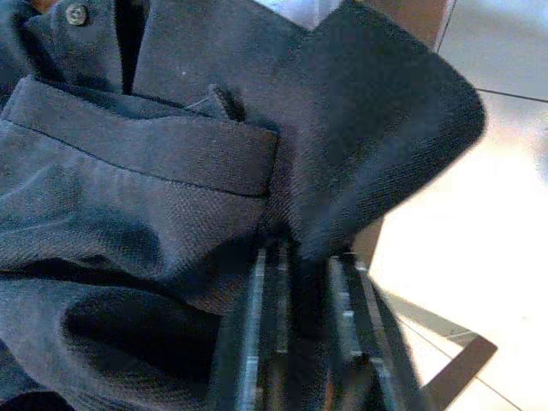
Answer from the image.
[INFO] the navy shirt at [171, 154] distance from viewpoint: 9.5 centimeters
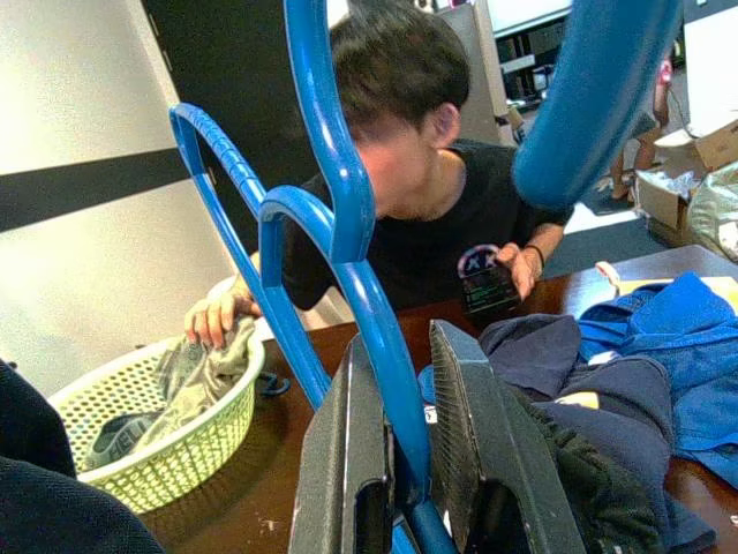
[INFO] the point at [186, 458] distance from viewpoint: 46.7 centimeters
